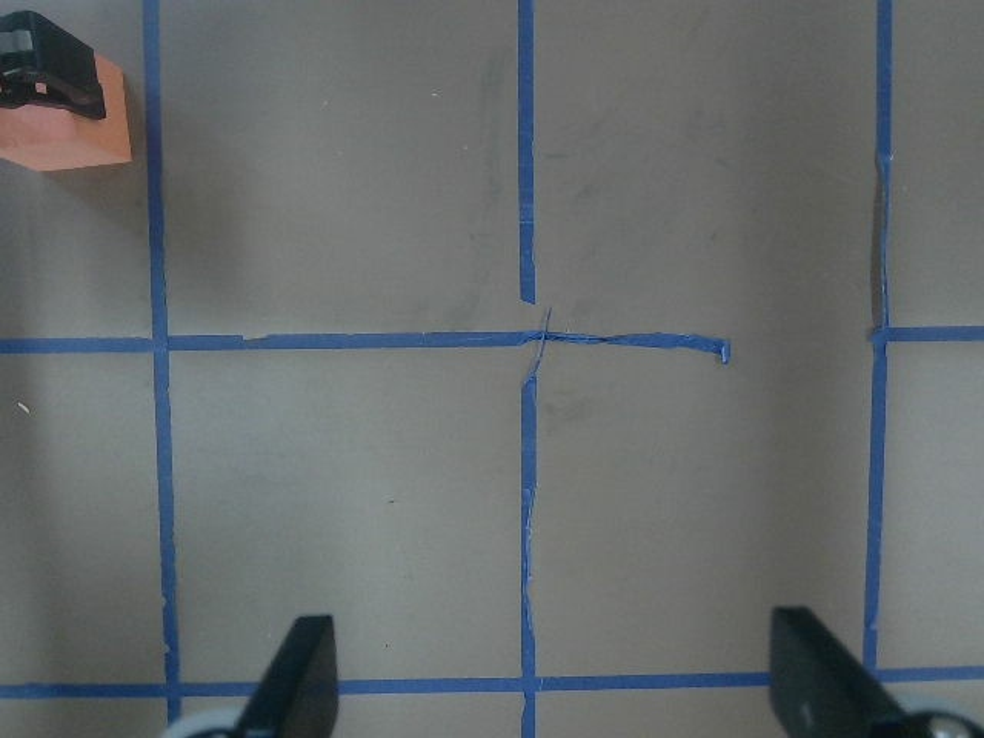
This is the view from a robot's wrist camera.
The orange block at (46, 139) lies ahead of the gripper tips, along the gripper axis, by 26.1 centimetres.
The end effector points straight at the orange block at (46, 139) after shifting 27.1 centimetres left and 16.4 centimetres up.
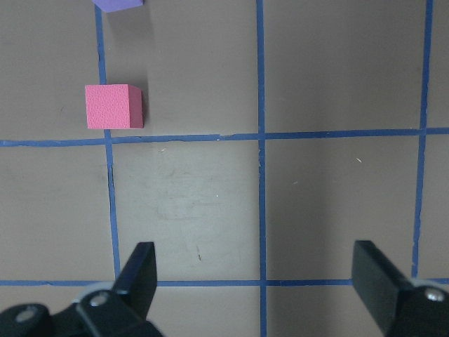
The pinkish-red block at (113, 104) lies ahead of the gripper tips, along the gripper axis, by 30.3 centimetres.
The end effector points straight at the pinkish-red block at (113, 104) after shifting 17.8 centimetres left and 6.2 centimetres up.
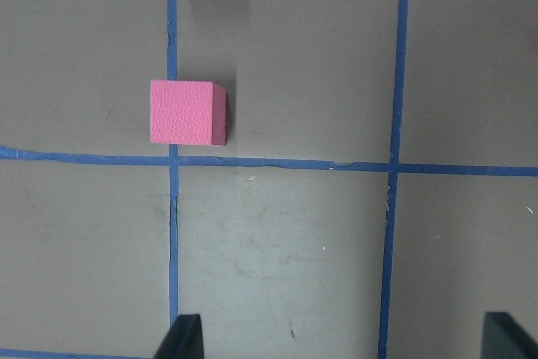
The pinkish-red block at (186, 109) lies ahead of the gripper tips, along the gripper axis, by 30.2 centimetres.
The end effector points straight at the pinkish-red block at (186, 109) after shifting 13.5 centimetres left and 7.1 centimetres up.
